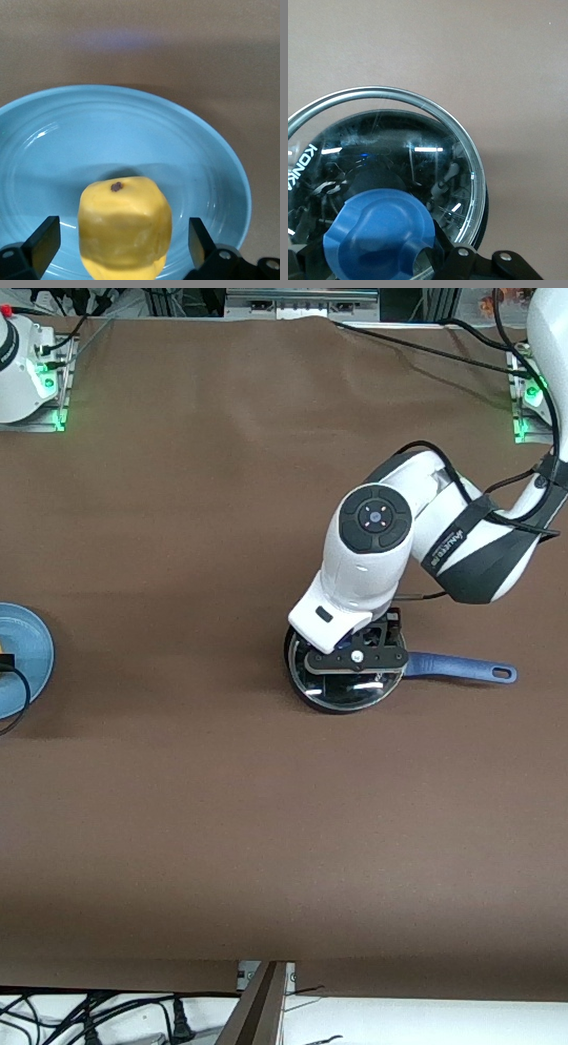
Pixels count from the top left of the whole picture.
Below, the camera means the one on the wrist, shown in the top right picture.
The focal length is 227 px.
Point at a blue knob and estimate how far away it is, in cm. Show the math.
Pixel: (379, 230)
Edge pixels: (324, 234), (434, 234)
Size in pixels = 434 - 324 = 110 px
Actual size ≈ 6.0 cm
Distance = focal length * actual size / size in pixels = 227 * 6.0 / 110 = 12.4 cm
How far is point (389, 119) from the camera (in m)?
0.17
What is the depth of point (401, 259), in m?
0.12
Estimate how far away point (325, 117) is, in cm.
25.5
